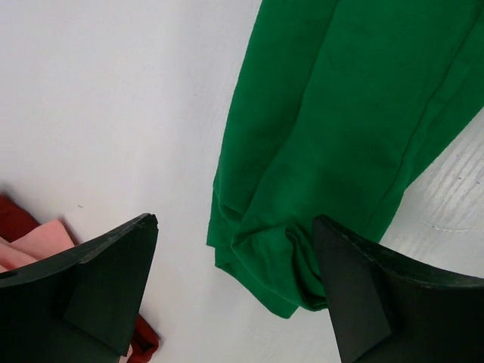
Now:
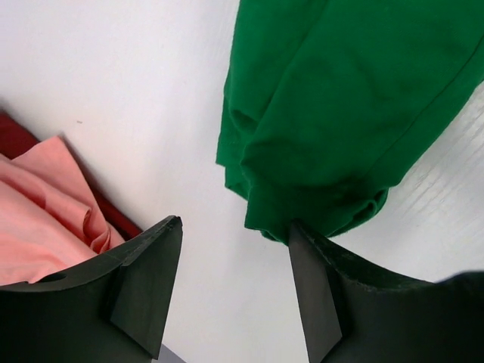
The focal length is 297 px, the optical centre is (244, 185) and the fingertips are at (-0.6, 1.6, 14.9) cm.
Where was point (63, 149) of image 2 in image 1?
[62, 231]
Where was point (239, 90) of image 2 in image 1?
[226, 188]
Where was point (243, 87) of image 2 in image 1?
[229, 187]
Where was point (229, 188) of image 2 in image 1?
[218, 267]
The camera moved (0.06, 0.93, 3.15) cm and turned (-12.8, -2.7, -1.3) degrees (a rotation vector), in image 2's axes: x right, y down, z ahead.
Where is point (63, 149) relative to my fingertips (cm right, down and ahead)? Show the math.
Same point in image 1: (62, 231)
Lens distortion: small
With the camera's turn undone = (62, 231) rotated by (12.8, 2.7, 1.3) degrees = (82, 160)
Shift in x = 82 - 63 = 19 px
Pixels from centre = 82 - 244 = -162 px
Depth = (focal length × move right - pixels from centre × move ahead) / shift = (297 × 0.06 - (-162) × 3.15) / 19 = (17.82 - (-510.3)) / 19 = 528.12 / 19 = 27.8 cm
Right of the camera ≈ -17.1 cm
Down from the camera ≈ -3.5 cm
Offset = (right, down, depth) - fingertips = (-17.1, -3.5, 27.8) - (-0.6, 1.6, 14.9) = (-16.5, -5.1, 12.9) cm
Between the fingers? no
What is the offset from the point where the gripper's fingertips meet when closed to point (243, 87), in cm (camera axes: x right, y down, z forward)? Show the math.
Same point in image 1: (229, 187)
Lens distortion: small
With the camera's turn undone = (229, 187) rotated by (12.8, 2.7, 1.3) degrees = (244, 119)
Shift in y = 119 - 87 = 32 px
Pixels from centre = 119 - 185 = -66 px
Depth = (focal length × move down - pixels from centre × move ahead) / shift = (297 × 0.93 - (-66) × 3.15) / 32 = (276.21 - (-207.9)) / 32 = 484.11 / 32 = 15.1 cm
Right of the camera = (x - centre x) × depth / focal length = (243 - 244) × 15.1 / 297 = -0.1 cm
Down from the camera = (y - centre y) × depth / focal length = (87 - 185) × 15.1 / 297 = -5.0 cm
Offset = (right, down, depth) - fingertips = (-0.1, -5.0, 15.1) - (-0.6, 1.6, 14.9) = (0.5, -6.6, 0.2) cm
Between the fingers? no
